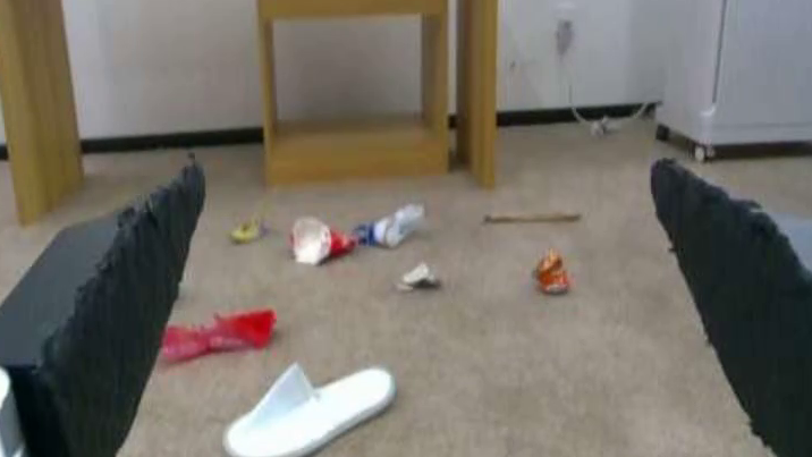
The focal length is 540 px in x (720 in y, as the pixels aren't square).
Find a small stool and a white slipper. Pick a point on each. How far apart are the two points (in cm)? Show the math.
Small stool: at (387, 146), depth ~ 175.6 cm
White slipper: at (296, 419), depth ~ 78.1 cm
Gap in the image plane ~ 37.1 cm
Depth gap = 175.6 - 78.1 = 97.5 cm
Total distance = sqrt(gap in the image plane**2 + depth gap**2) = sqrt(37.1**2 + 97.5**2) = 104.3 cm
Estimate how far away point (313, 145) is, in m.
1.769
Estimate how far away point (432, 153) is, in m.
1.772
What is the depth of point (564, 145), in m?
2.046
